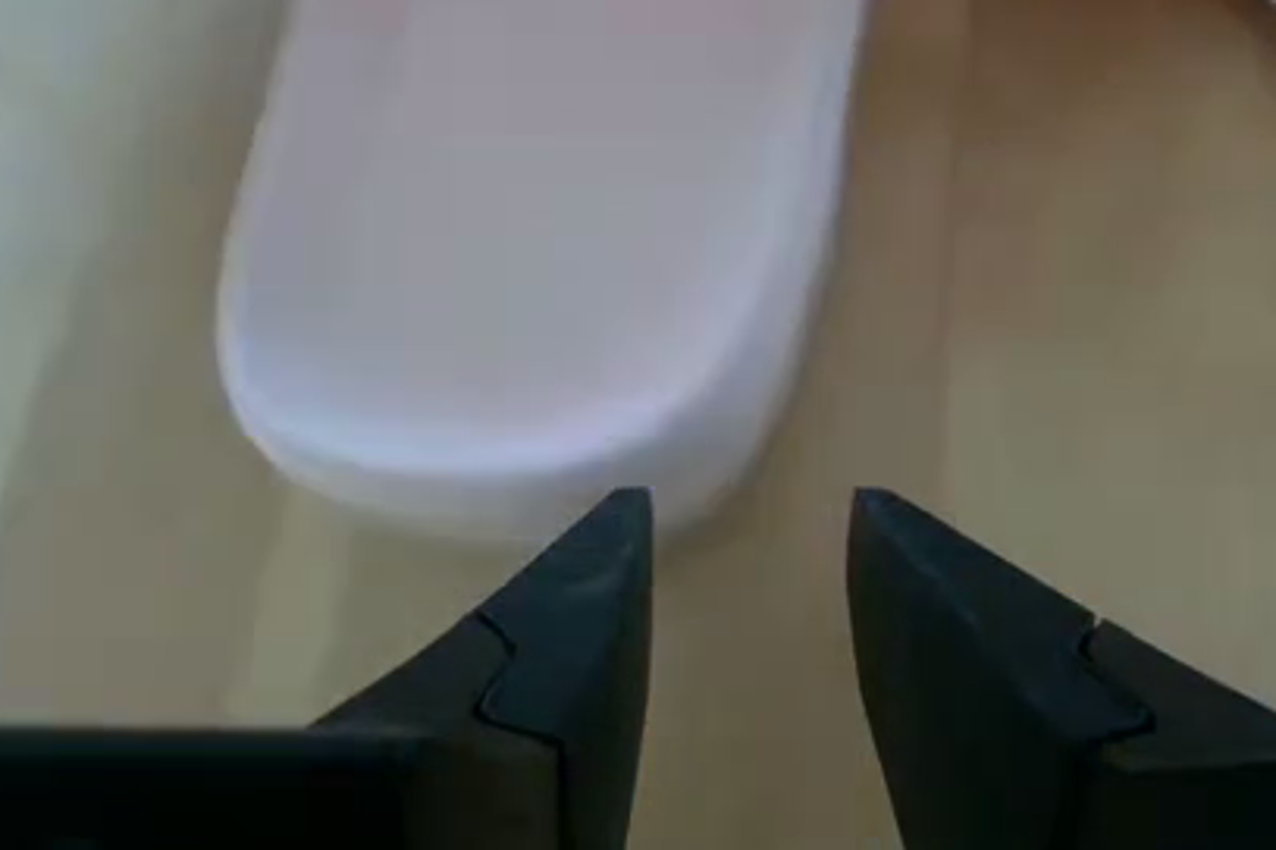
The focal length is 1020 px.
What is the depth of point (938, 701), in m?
0.08
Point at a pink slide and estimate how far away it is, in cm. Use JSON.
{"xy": [559, 161], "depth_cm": 15.9}
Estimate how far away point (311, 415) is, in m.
0.15
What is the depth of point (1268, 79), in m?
0.15
